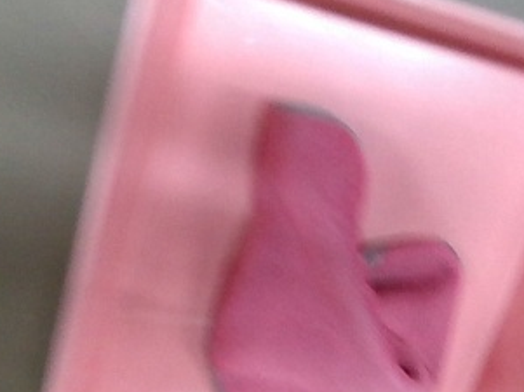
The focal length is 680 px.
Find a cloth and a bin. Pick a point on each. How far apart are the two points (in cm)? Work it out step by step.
Cloth: pixel (324, 283), depth ≈ 36.8 cm
Bin: pixel (490, 150), depth ≈ 37.6 cm
Offset in the image plane ≈ 11.8 cm
Depth offset = 37.6 - 36.8 = 0.8 cm
Distance = sqrt(offset in the image plane^2 + depth offset^2) = sqrt(11.8^2 + 0.8^2) = 11.8 cm
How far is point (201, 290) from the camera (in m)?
0.392
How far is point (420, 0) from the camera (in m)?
0.292
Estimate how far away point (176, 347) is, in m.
0.401
